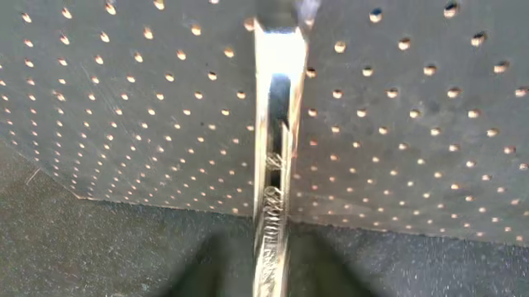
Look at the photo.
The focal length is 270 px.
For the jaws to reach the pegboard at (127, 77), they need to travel 8.1 centimeters left, 4.3 centimeters up and 8.8 centimeters forward.
